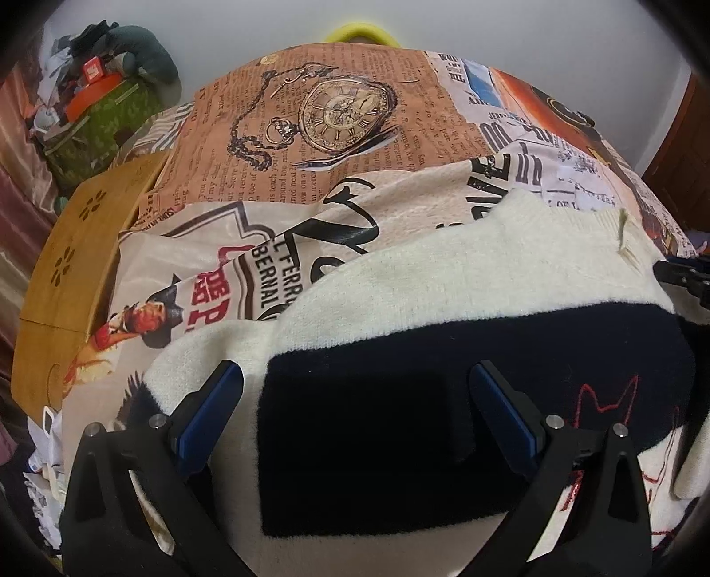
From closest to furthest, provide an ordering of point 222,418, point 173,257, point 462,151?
point 222,418, point 173,257, point 462,151

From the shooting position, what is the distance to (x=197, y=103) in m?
0.324

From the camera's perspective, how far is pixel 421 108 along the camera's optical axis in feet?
0.881

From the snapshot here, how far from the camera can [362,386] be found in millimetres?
107

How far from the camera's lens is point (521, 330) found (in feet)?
0.363

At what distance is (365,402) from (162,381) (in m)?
0.089

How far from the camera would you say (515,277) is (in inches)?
5.04

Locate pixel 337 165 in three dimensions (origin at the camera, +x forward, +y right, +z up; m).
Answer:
(0.278, -0.019, 0.132)

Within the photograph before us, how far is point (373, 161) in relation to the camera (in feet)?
0.830

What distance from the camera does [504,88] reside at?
32.5cm

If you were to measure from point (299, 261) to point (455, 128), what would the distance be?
0.229 meters

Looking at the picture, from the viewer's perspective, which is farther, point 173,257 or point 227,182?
point 227,182

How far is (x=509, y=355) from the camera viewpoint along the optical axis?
105 millimetres

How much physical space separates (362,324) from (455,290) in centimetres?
4.9

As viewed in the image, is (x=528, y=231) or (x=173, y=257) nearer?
(x=528, y=231)

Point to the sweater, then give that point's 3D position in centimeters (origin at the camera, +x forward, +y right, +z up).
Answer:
(399, 301), at (13.0, 2.1, -0.7)

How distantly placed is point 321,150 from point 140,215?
0.740ft

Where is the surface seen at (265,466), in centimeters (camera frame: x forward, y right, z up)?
(9.1, -3.7, -7.5)
